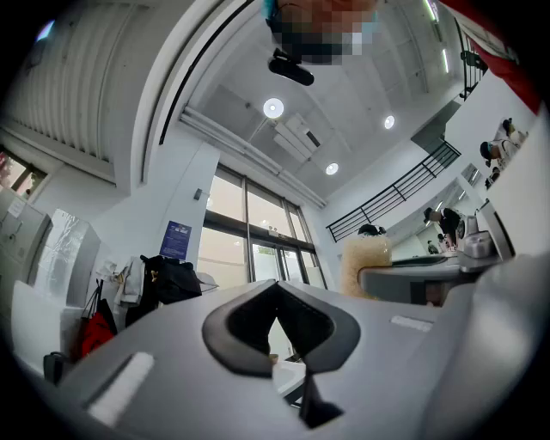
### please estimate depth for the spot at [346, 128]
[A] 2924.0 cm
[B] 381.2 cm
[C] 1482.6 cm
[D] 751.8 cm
[B] 381.2 cm

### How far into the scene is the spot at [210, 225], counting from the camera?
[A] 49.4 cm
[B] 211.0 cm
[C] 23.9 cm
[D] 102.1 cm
[B] 211.0 cm

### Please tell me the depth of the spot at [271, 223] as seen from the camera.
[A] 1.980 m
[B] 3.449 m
[B] 3.449 m

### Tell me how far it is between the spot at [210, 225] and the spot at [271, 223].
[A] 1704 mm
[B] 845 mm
[A] 1704 mm

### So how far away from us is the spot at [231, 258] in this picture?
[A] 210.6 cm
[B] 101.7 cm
[A] 210.6 cm

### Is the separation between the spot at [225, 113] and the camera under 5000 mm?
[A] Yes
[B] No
[A] Yes

